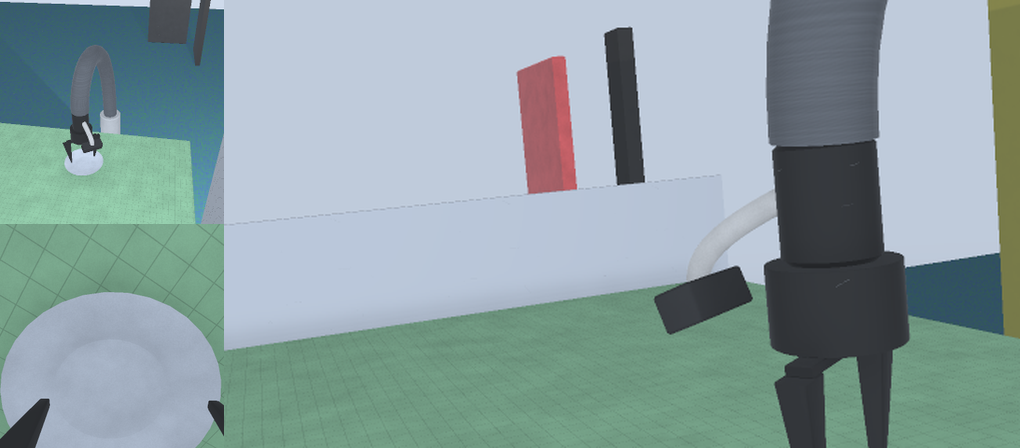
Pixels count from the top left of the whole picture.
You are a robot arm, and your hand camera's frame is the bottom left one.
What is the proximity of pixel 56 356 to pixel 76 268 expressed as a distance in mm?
55

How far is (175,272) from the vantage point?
0.489 ft

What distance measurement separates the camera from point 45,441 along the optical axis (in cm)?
17.0

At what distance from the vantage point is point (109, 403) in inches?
6.75

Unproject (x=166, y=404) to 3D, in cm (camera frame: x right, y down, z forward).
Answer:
(3.8, 4.8, 17.2)

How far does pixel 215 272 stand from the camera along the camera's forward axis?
150 mm

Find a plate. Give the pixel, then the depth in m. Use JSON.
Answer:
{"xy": [113, 386], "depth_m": 0.167}

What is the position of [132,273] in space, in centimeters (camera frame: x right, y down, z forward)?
(1.2, -3.7, 14.8)

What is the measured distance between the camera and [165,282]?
151 millimetres

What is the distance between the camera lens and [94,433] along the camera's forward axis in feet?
0.588

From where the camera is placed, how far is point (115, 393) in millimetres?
169

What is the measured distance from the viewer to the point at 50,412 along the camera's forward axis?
16.9 cm
